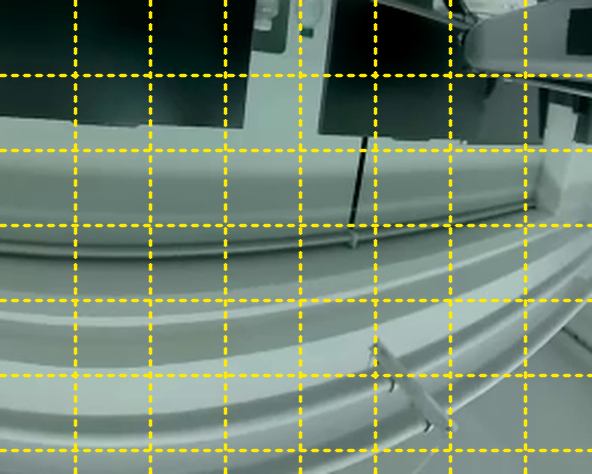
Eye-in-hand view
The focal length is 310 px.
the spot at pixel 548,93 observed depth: 104 centimetres
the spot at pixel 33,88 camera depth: 39 centimetres
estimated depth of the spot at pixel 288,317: 129 centimetres
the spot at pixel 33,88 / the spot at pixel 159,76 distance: 24 centimetres
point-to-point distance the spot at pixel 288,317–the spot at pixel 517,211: 177 centimetres
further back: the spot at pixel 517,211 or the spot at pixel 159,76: The spot at pixel 517,211
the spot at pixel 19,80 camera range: 37 centimetres
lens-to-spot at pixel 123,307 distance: 98 centimetres
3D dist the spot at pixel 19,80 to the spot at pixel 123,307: 79 centimetres
